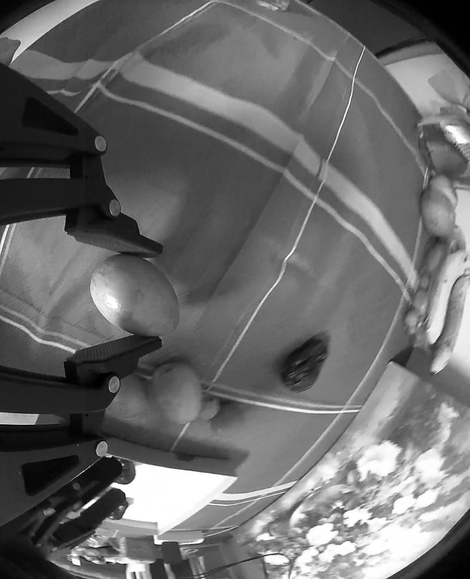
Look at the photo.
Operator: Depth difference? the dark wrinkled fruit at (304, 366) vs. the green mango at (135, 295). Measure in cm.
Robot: 8.9cm.
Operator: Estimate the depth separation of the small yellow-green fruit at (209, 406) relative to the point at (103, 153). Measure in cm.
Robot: 10.6cm.
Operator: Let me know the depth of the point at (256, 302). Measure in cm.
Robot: 17.7cm.
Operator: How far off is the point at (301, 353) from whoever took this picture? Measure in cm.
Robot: 19.0cm.
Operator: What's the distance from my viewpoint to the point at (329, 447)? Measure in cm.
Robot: 28.8cm.
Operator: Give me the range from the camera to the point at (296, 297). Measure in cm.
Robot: 18.6cm.
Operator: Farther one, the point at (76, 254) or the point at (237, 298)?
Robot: The point at (237, 298).
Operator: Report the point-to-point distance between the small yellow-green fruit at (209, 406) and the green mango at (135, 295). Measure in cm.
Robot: 12.4cm.
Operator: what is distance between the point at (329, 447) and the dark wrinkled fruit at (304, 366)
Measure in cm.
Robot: 26.8cm.
